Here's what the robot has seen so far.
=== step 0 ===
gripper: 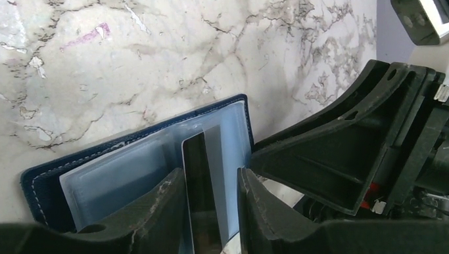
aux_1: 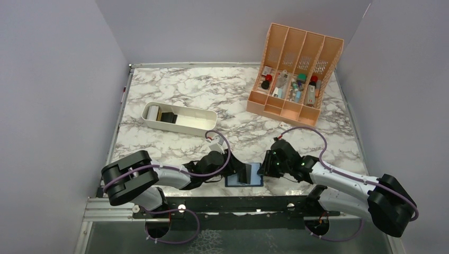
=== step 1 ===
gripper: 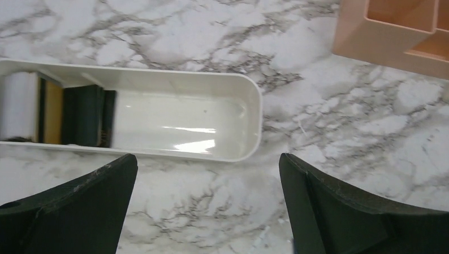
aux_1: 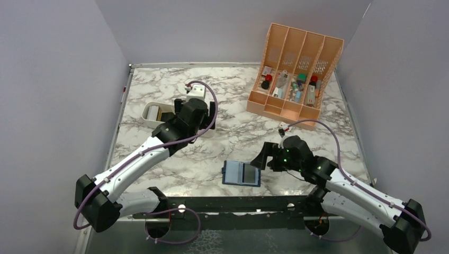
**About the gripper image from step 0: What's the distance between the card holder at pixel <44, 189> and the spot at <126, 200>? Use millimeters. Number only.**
42

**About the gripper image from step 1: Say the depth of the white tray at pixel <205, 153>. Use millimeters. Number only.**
346

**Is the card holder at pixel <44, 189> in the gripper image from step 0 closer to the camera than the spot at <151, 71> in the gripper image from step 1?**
yes

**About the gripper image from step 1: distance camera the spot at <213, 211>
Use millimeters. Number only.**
333

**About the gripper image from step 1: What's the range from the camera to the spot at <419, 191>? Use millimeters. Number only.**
342

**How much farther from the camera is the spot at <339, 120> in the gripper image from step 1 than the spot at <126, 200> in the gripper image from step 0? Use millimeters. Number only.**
208

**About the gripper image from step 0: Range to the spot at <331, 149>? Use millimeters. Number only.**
189

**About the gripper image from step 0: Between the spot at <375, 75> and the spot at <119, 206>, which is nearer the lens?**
spot at <119, 206>

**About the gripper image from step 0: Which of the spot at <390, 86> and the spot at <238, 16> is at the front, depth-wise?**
spot at <390, 86>

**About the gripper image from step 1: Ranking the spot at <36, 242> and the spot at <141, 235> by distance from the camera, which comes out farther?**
spot at <141, 235>

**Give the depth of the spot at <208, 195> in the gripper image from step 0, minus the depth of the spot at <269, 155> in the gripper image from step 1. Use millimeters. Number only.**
-164

